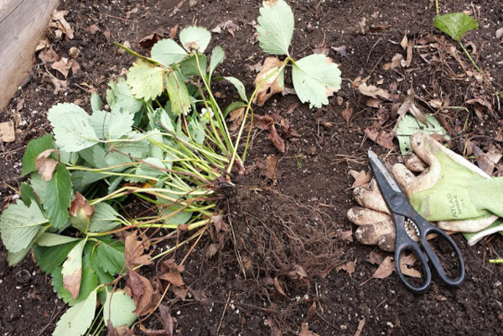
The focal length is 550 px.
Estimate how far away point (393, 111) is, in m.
0.816
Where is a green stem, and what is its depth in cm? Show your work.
Location: (250, 107)
Opposite edges: (227, 172), (287, 56)
Size in pixels = √((287 − 227)² + (172 − 56)²) = 131 px
True size ≈ 19.4 cm
Depth = focal length × true size ÷ size in pixels = 550 × 19.4 ÷ 131 = 81.5 cm
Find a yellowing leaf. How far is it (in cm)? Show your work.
Location: (73, 270)
Opposite edges: (71, 296), (82, 239)
Size in pixels = √((82 − 71)² + (296 − 239)²) = 58 px
True size ≈ 7.6 cm
Depth = focal length × true size ÷ size in pixels = 550 × 7.6 ÷ 58 = 72.1 cm
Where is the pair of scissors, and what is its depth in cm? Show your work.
Location: (420, 228)
Opposite edges: (368, 153), (447, 284)
Size in pixels = √((447 − 368)² + (284 − 153)²) = 153 px
True size ≈ 20.1 cm
Depth = focal length × true size ÷ size in pixels = 550 × 20.1 ÷ 153 = 72.3 cm
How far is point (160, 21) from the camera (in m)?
0.975
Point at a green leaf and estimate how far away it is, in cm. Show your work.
Location: (58, 196)
Opposite edges: (54, 227), (62, 165)
Size in pixels = √((62 − 54)² + (227 − 165)²) = 63 px
True size ≈ 8.0 cm
Depth = focal length × true size ÷ size in pixels = 550 × 8.0 ÷ 63 = 69.8 cm
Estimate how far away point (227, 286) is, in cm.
73.7
